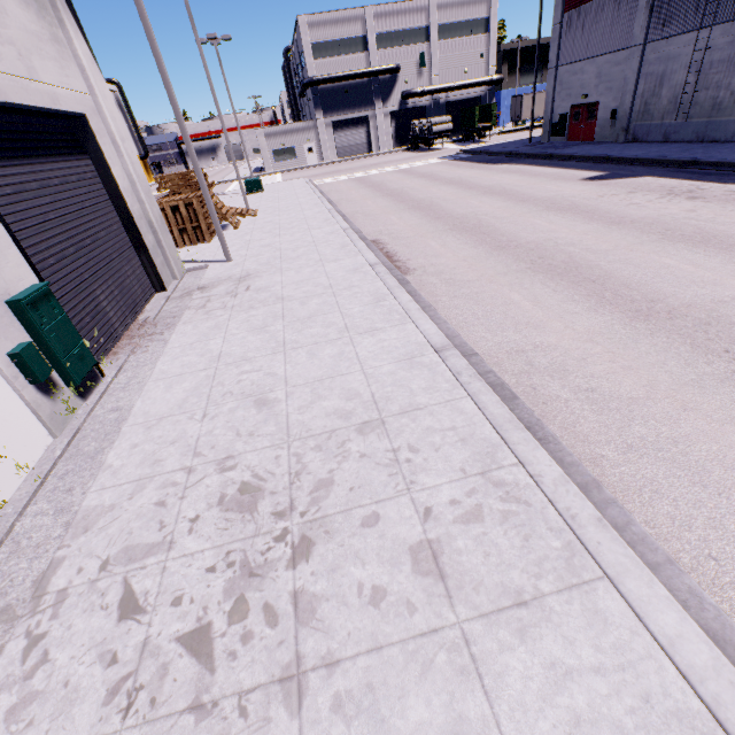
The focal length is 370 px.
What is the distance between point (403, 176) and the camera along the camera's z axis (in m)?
27.6

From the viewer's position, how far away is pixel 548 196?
50.1 feet

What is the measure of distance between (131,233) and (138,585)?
10059 millimetres

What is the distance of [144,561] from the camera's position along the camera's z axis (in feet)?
12.0

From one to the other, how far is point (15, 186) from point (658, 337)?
37.1 feet

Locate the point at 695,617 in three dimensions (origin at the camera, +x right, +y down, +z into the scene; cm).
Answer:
(249, 190, 279)

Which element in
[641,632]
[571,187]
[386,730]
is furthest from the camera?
[571,187]

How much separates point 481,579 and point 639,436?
2.79 metres

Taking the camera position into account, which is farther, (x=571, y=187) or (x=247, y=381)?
(x=571, y=187)

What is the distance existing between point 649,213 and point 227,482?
1414 centimetres

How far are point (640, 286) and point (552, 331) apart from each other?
2.65m

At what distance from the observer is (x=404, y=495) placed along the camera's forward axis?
3842mm

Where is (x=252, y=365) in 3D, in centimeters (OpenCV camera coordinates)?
(-206, -3, 657)

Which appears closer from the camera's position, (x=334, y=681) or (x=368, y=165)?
(x=334, y=681)

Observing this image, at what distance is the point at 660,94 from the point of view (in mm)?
21188

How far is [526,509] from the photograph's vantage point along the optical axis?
3.52 meters

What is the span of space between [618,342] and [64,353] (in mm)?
9048

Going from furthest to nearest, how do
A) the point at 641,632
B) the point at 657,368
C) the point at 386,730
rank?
the point at 657,368 → the point at 641,632 → the point at 386,730

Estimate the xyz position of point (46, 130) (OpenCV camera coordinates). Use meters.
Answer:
(-6.81, -5.03, 7.79)

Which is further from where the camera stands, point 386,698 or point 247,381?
point 247,381

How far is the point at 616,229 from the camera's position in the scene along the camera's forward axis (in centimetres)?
1070

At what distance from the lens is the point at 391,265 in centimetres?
1062

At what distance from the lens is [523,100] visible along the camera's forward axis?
4591 cm
